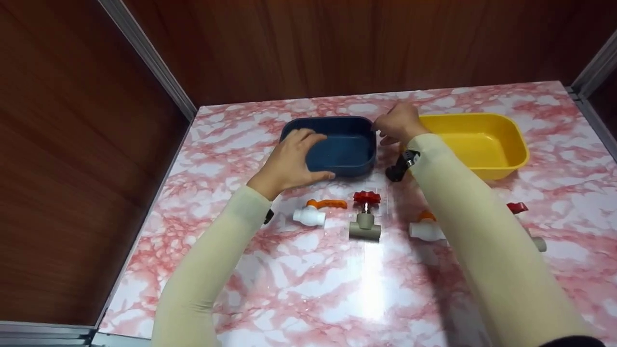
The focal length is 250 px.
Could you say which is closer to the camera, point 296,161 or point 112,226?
point 296,161

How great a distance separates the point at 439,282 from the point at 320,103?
1.913 ft

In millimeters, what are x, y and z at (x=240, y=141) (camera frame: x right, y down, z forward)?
(-193, -105, 779)

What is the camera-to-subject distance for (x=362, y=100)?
78.7 centimetres

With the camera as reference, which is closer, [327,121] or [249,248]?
[249,248]

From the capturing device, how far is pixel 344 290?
503 mm

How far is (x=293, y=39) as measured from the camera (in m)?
0.689

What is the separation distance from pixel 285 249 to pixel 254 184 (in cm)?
19.5

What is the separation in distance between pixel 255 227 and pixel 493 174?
53.7 centimetres

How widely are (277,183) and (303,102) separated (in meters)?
0.443

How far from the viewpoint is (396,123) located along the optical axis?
0.492 metres

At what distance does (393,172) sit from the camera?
0.475 metres

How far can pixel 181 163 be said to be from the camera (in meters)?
0.776

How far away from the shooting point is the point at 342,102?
79.9cm

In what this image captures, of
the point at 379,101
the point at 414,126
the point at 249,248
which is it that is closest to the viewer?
the point at 414,126

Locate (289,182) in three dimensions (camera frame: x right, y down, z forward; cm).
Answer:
(-2.6, 1.2, 47.0)

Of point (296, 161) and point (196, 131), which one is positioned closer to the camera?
point (296, 161)

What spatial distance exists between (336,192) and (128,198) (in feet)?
1.865

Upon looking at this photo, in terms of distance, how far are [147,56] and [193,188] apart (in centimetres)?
40.7

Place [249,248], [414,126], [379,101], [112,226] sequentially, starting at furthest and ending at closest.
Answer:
[379,101], [112,226], [249,248], [414,126]

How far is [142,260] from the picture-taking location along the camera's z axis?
0.617 m

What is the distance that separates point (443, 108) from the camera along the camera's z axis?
0.711 metres

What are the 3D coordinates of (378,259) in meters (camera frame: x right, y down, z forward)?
(0.154, 0.174, 0.525)
